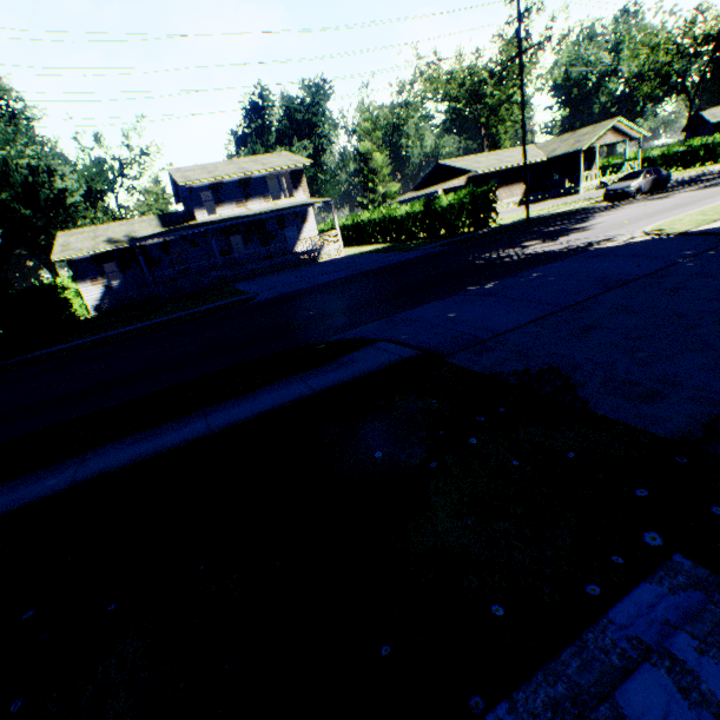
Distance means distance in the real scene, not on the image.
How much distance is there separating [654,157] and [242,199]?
49.2m

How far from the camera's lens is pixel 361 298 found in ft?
41.9

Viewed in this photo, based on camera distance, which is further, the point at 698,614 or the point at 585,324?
the point at 585,324

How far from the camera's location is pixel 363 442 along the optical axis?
443 cm

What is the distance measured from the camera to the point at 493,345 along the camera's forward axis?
654 centimetres

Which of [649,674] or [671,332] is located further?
[671,332]

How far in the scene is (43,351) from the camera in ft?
52.7

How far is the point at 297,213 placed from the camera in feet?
115

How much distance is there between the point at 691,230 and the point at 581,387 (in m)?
10.9

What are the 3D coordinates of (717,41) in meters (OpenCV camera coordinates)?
(53.56, -47.72, 58.46)

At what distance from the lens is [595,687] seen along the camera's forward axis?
1.80 meters

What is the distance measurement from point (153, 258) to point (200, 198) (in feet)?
20.6

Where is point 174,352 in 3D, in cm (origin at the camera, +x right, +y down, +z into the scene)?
(-547, -20, 1104)

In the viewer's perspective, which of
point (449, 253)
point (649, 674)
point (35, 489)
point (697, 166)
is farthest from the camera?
point (697, 166)

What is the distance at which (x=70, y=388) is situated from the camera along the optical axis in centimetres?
974

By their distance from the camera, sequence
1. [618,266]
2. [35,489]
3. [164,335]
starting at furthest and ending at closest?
[164,335] > [618,266] > [35,489]

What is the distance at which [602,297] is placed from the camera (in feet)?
25.5

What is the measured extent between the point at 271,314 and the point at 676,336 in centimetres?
1127

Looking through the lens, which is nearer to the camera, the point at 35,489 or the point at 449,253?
the point at 35,489

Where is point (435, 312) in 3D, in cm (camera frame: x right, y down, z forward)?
(180, -112, 910)

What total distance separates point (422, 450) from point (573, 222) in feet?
69.4

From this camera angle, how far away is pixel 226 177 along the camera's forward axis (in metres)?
30.6

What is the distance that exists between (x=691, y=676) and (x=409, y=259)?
1930 centimetres
